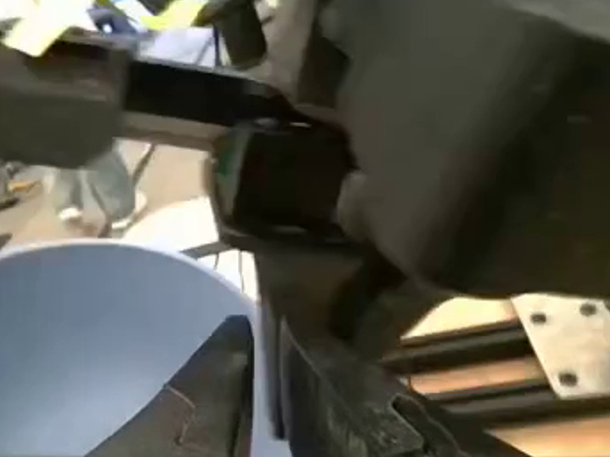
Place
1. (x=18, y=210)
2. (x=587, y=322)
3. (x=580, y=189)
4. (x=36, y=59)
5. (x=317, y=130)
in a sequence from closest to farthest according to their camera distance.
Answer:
(x=580, y=189) → (x=36, y=59) → (x=317, y=130) → (x=587, y=322) → (x=18, y=210)

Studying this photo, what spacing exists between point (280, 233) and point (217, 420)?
59 mm

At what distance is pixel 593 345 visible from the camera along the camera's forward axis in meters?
0.370

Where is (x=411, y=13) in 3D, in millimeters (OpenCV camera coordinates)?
(13, -28, 78)

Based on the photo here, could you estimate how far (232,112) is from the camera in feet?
0.406

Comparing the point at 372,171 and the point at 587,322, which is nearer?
the point at 372,171

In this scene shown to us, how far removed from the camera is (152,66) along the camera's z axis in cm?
11.7

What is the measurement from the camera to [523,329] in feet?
1.321

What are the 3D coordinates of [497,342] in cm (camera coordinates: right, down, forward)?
(12.4, 7.5, 40.0)

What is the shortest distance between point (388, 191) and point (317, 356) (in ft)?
0.087

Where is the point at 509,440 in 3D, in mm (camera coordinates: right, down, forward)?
(121, 127, 362)

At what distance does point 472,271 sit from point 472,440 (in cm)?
1.9

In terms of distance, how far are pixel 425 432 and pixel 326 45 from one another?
0.068 meters

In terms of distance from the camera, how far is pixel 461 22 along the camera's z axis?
0.068m

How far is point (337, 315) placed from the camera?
5.70 inches

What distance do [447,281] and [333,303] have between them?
0.237 ft

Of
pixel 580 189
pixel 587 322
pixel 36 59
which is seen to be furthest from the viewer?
pixel 587 322

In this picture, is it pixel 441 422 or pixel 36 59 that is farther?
pixel 36 59

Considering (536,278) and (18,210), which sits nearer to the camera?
(536,278)

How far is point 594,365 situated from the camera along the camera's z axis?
1.177 ft

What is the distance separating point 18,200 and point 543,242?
391.9 cm

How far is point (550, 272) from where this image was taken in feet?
0.237

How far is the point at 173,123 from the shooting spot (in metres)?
0.122
